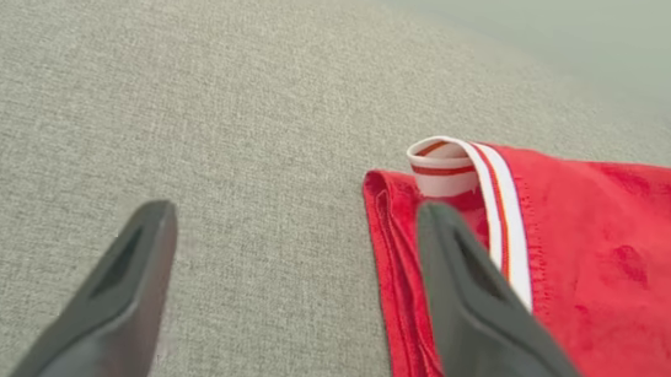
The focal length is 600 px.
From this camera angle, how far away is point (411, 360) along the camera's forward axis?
213mm

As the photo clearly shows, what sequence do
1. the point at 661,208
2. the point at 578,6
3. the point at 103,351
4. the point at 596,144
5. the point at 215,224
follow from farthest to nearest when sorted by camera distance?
the point at 578,6 > the point at 596,144 > the point at 661,208 > the point at 215,224 > the point at 103,351

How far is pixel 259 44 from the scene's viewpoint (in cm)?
31.6

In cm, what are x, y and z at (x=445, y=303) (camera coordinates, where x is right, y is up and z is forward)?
(1.6, -1.6, 8.8)

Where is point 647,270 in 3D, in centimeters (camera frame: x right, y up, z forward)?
(11.4, -3.0, 23.4)

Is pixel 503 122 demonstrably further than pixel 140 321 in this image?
Yes

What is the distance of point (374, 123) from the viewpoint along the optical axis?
0.30 m

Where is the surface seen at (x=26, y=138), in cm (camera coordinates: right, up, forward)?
(-11.1, 1.8, 20.9)

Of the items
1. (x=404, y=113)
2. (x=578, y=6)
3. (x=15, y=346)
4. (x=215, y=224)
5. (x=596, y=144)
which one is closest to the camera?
(x=15, y=346)

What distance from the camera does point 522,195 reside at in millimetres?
224

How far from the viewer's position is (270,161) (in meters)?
0.25

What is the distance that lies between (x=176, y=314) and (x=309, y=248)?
59mm

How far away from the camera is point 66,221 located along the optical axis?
19.5 centimetres

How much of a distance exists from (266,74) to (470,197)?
11.8 centimetres

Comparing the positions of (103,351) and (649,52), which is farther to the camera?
(649,52)

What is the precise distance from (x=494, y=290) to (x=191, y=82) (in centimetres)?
20.9

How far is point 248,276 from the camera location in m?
0.21

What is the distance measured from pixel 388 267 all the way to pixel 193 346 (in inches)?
3.28

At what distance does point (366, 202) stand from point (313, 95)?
0.07 m

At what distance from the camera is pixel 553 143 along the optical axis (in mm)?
365

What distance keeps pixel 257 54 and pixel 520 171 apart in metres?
0.15

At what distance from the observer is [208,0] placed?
1.104ft

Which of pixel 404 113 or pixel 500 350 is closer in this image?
pixel 500 350
